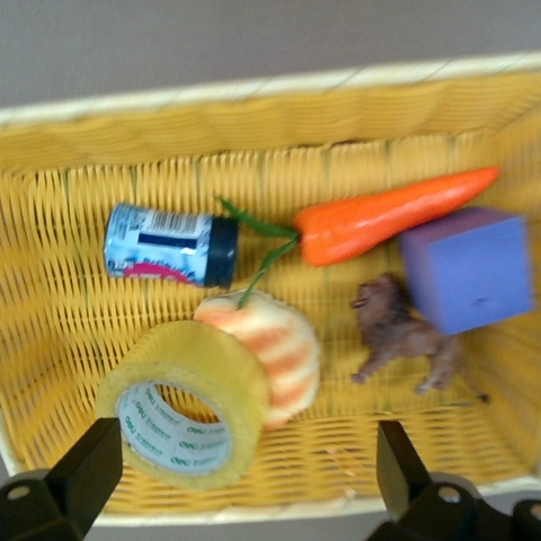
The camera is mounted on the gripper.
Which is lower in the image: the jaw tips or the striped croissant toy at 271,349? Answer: The jaw tips.
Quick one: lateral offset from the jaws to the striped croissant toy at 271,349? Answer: 0.5 cm to the right.
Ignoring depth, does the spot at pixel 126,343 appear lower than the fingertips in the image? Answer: No.
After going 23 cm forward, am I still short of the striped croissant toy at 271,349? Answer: No.
